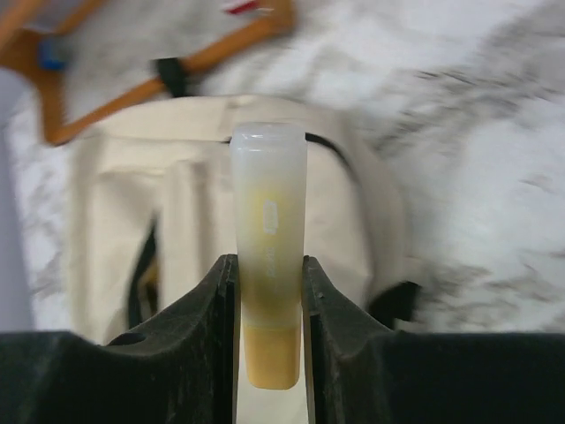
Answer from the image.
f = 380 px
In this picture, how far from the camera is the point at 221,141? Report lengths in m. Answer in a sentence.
From the viewpoint of this photo, the point at 221,141 is 0.350 m away.
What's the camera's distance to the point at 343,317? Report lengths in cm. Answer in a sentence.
The point at 343,317 sits 8.4 cm from the camera.
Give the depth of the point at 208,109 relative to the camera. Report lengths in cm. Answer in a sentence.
From the lens, the point at 208,109 is about 37.2 cm away.
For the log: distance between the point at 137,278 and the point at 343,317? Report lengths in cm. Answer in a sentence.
The actual distance between the point at 137,278 and the point at 343,317 is close to 28.7 cm.
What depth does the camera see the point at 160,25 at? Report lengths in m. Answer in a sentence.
The point at 160,25 has a depth from the camera of 0.476 m.
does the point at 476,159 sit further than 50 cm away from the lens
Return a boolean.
false
